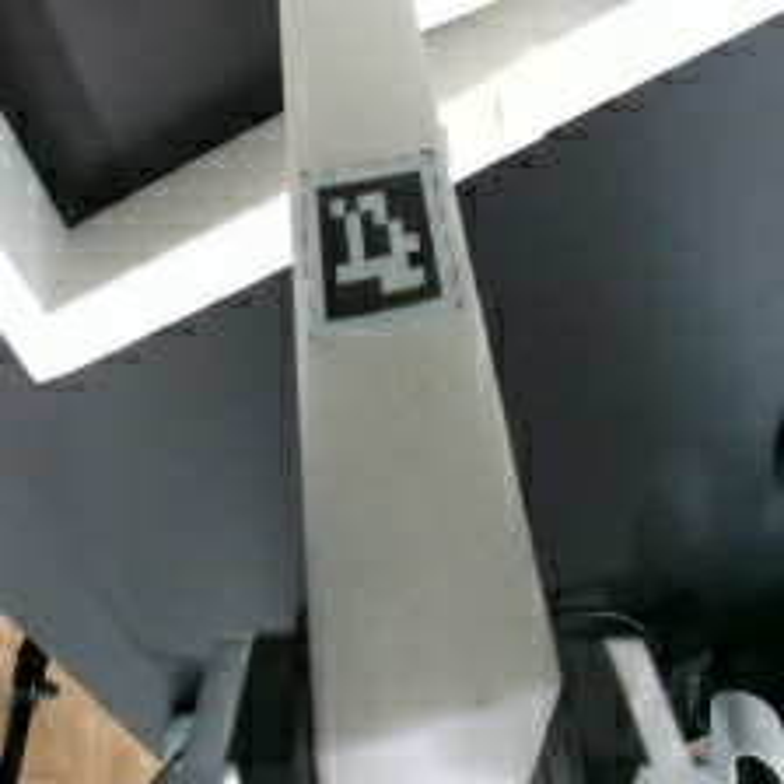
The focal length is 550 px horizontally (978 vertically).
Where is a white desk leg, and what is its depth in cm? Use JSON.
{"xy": [435, 656], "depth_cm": 7.4}
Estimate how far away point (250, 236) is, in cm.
21.6
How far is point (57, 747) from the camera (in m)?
2.522
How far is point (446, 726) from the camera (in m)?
0.072
